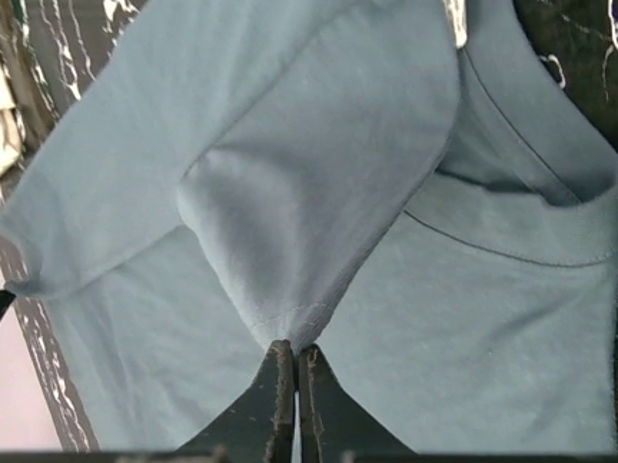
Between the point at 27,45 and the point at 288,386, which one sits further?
the point at 27,45

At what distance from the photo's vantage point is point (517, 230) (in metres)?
0.220

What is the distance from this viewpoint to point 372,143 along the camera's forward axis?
24.8cm

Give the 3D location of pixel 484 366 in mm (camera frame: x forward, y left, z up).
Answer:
(246, -78, -60)

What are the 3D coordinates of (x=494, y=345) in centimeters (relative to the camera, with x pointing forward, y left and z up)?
(24.1, -8.0, -5.0)

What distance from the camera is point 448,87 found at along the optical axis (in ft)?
0.736

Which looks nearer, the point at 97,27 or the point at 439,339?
the point at 439,339

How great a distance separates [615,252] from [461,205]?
0.064m

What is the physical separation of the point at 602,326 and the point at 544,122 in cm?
7.8

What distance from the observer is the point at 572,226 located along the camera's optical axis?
0.195 metres

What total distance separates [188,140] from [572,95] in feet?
0.767

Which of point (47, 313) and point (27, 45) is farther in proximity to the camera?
point (47, 313)

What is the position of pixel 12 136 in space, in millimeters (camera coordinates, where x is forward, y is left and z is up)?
(578, 305, 97)

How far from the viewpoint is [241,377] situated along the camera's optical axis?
0.394 metres

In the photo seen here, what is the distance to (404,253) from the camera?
0.868 ft

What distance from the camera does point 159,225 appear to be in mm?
417

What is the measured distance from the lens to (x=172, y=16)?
0.346 meters

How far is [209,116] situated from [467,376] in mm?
208

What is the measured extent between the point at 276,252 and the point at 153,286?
0.759 feet

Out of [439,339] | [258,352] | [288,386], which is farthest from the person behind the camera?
[258,352]

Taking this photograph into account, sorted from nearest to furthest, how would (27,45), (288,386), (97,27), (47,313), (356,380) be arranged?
(288,386) < (356,380) < (97,27) < (27,45) < (47,313)

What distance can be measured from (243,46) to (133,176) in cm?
17.1

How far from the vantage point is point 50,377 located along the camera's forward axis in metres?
0.731
